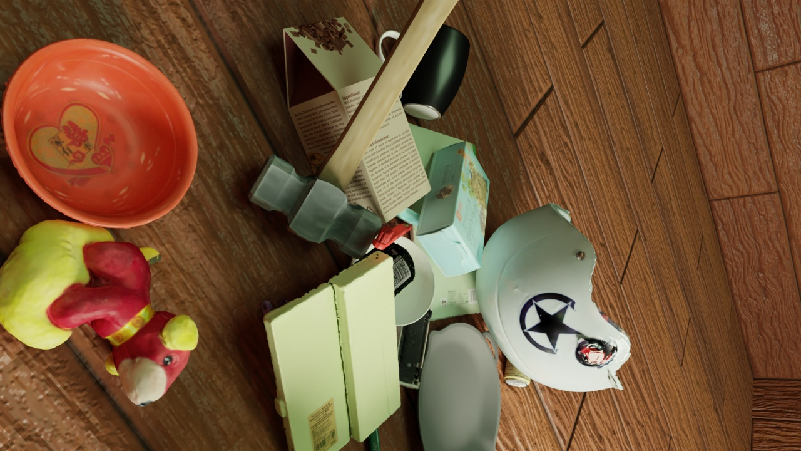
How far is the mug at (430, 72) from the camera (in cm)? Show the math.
Edges: (442, 25), (442, 115)
Real size across the line of sight ≈ 11.3 cm
Size in pixels = 115 − 25 = 90 px
Focal length ≈ 570 px
Distance = focal length × real size / size in pixels = 570 × 11.3 / 90 = 71.6 cm
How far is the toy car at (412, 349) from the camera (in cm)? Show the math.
Edges: (428, 310), (416, 388)
Real size across the line of sight ≈ 9.1 cm
Size in pixels = √((428 − 416)² + (388 − 310)²) = 79 px
Distance = focal length × real size / size in pixels = 570 × 9.1 / 79 = 65.7 cm
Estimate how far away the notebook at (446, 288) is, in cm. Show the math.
Edges: (431, 129), (450, 318)
Real size across the line of sight ≈ 25.8 cm
Size in pixels = √((450 − 431)² + (318 − 129)²) = 190 px
Distance = focal length × real size / size in pixels = 570 × 25.8 / 190 = 77.4 cm
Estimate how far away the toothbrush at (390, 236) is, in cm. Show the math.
Edges: (375, 248), (408, 224)
Real size across the line of sight ≈ 4.4 cm
Size in pixels = √((408 − 375)² + (248 − 224)²) = 41 px
Distance = focal length × real size / size in pixels = 570 × 4.4 / 41 = 61.2 cm
